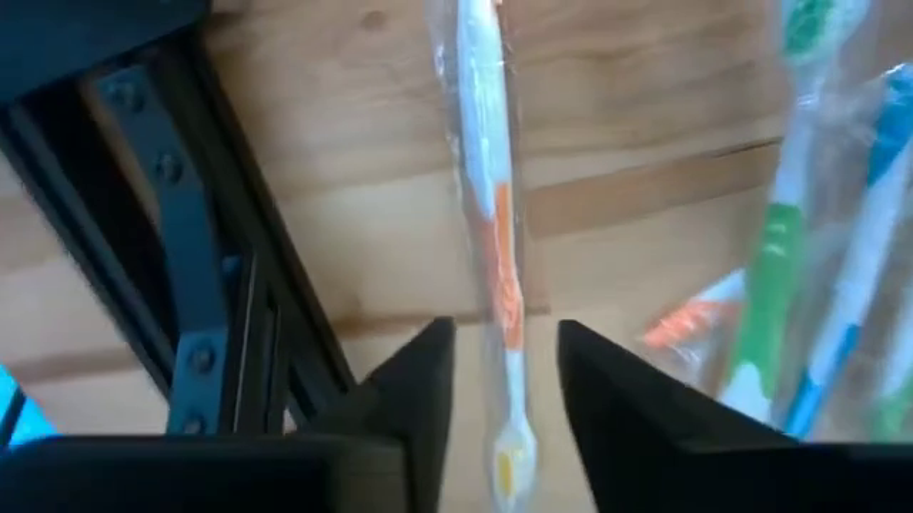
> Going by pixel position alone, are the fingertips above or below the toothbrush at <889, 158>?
below
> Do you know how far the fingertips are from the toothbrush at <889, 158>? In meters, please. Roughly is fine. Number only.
0.11
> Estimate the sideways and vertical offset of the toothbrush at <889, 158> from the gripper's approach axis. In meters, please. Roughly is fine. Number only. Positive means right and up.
[0.10, 0.04]
